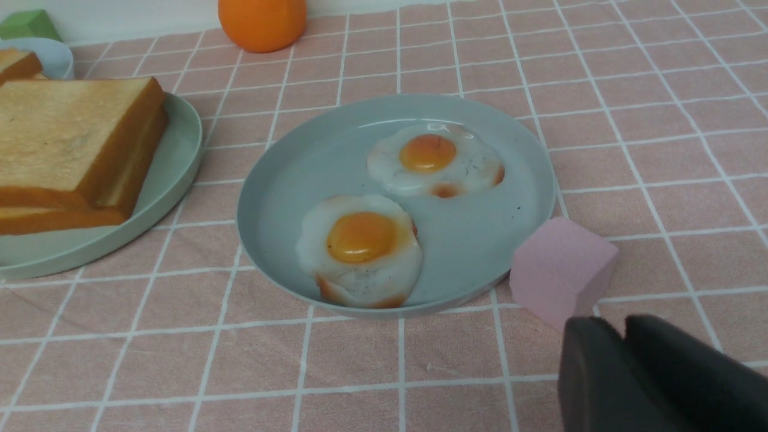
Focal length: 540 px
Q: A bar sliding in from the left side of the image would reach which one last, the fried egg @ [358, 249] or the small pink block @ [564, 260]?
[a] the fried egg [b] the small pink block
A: b
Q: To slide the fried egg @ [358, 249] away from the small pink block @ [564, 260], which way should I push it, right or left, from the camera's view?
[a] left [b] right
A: a
